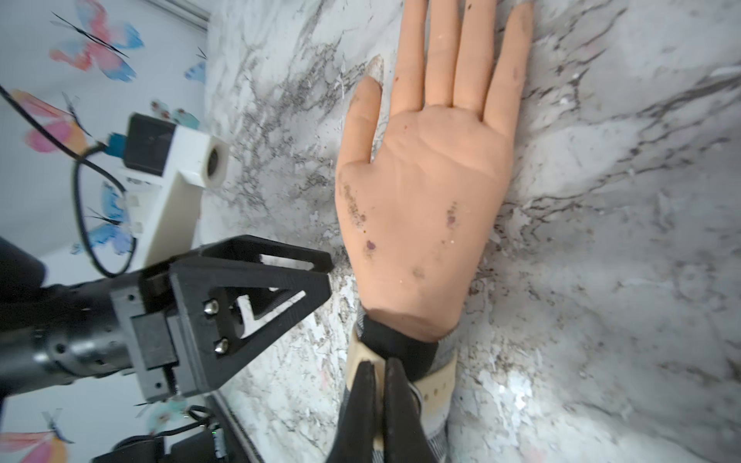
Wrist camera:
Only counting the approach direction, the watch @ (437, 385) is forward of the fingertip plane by 0.2 inches.
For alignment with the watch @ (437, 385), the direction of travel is right.
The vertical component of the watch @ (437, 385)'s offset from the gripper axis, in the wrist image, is 0.5 inches down.
